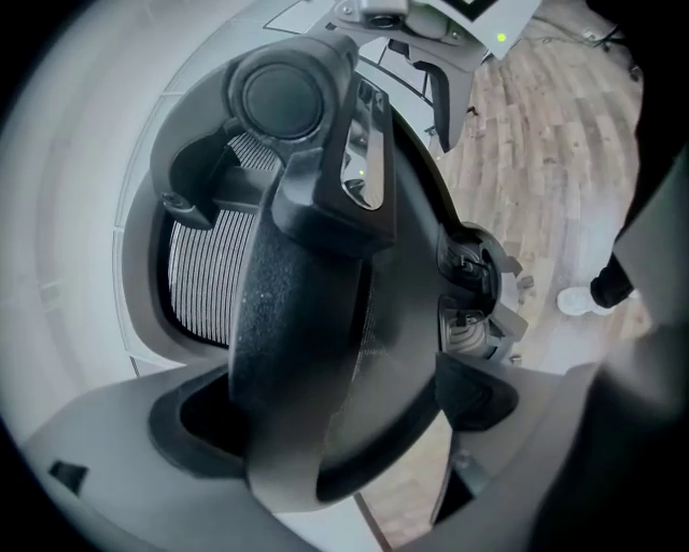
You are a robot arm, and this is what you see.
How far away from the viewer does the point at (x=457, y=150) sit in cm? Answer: 94.0 cm
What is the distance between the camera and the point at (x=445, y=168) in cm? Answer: 104.8 cm
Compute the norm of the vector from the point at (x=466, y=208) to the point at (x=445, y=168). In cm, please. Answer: 46.3 cm
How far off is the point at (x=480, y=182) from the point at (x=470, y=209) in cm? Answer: 20.1 cm
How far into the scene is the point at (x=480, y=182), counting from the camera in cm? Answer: 77.9 cm
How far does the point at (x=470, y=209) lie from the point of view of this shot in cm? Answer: 84.2 cm
